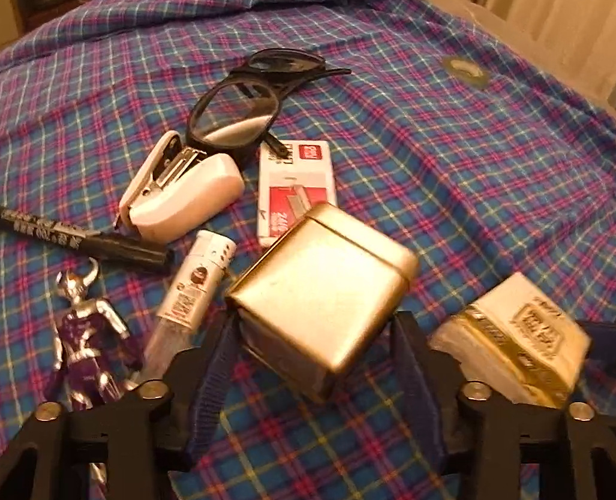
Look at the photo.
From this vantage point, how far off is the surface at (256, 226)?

Approximately 18.4cm

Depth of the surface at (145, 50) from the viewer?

Approximately 27.9cm

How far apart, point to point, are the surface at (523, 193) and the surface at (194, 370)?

Approximately 22.0cm

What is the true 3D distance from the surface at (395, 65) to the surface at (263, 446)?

Approximately 29.9cm

